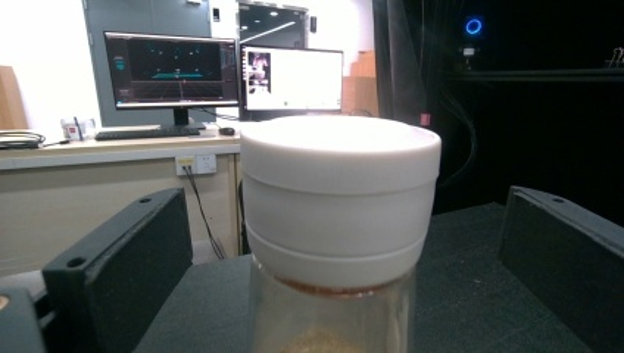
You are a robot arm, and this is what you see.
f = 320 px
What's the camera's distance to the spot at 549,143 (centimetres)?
The camera sees the spot at 549,143 at a depth of 119.2 cm.
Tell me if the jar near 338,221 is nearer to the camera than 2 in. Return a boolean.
false
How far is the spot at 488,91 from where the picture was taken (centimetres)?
The spot at 488,91 lies at roughly 139.1 cm from the camera.
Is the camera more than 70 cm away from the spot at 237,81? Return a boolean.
true
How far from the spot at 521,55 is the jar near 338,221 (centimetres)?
Straight-line distance, the jar near 338,221 to the spot at 521,55: 144.8 cm.
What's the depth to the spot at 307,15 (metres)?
Looking through the camera, the spot at 307,15 is about 3.627 m away.
